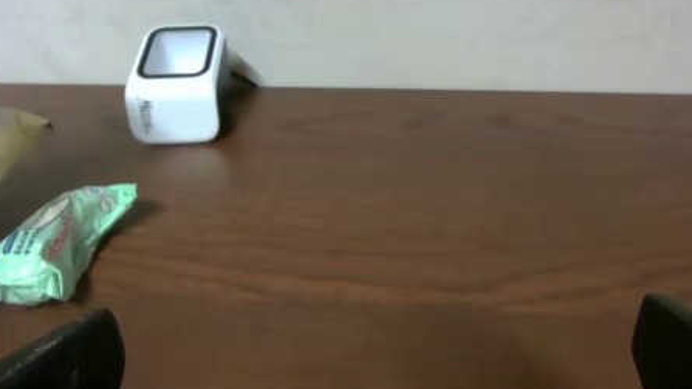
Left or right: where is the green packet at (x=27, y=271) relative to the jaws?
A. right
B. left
B
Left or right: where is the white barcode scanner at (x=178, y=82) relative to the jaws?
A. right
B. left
B
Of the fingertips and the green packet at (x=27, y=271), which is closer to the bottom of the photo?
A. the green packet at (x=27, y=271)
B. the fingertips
B
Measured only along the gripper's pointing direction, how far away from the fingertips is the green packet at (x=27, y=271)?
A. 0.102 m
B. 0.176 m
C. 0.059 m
B
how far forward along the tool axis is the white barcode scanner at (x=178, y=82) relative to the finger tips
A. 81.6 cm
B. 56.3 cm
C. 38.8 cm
C
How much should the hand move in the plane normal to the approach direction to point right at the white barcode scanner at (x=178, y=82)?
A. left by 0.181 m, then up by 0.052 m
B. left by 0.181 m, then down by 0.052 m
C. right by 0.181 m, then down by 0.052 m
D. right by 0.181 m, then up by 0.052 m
B
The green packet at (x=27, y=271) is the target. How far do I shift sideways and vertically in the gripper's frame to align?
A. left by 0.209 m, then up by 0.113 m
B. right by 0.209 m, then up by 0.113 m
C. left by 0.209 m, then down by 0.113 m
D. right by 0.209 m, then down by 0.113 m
C
